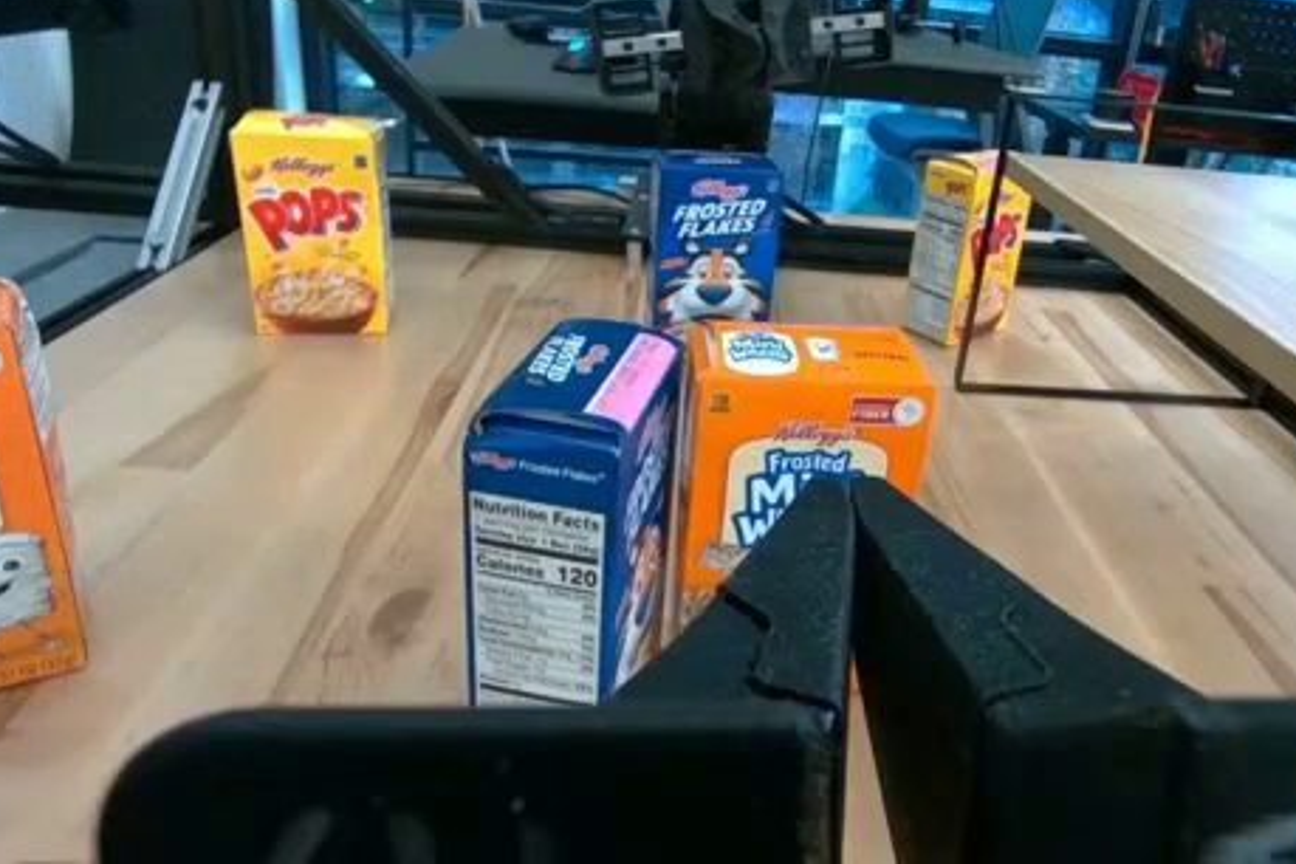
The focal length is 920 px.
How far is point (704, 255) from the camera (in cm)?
54.2
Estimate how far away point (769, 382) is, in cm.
27.0
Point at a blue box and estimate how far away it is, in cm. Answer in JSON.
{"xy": [571, 430], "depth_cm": 22.8}
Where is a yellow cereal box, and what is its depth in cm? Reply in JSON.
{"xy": [309, 156], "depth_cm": 50.0}
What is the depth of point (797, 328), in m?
0.293
